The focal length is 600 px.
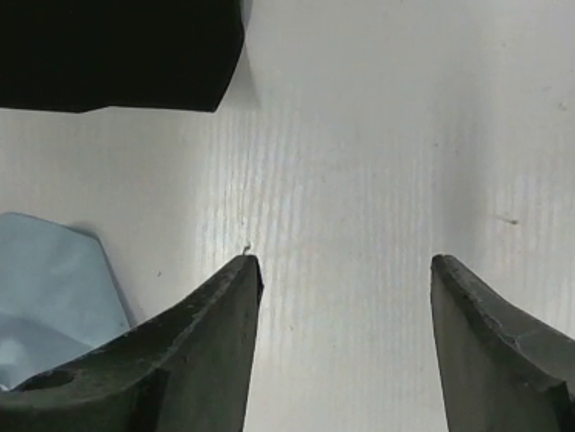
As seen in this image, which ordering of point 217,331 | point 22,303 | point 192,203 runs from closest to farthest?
1. point 217,331
2. point 192,203
3. point 22,303

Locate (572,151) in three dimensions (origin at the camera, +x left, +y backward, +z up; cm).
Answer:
(-11.5, -23.0, 2.6)

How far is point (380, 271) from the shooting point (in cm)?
25.7

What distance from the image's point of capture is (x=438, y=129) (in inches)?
9.56

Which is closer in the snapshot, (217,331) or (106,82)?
(217,331)

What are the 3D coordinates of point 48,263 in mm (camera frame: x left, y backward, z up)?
(112, -298, -22)

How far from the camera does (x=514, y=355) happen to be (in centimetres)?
8.3

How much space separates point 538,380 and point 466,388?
3.4cm

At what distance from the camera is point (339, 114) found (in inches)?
9.95

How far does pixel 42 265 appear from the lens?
0.980 ft

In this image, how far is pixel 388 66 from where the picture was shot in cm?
24.5

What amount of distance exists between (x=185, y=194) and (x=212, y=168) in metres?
0.018

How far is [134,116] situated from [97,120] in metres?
0.018

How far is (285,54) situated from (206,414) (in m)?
0.188

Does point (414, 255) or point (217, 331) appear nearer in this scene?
point (217, 331)

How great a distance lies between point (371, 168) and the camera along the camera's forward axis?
25.2 cm

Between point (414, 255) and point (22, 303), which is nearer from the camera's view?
point (414, 255)

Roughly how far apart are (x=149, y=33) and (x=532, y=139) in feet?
0.549

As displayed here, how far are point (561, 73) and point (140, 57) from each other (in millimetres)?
176

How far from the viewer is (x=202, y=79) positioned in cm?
25.0

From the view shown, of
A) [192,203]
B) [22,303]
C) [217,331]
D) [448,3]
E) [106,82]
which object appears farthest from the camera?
[22,303]

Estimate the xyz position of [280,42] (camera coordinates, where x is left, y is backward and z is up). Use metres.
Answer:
(0.003, -0.255, 0.074)

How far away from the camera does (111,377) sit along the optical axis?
7.8 centimetres
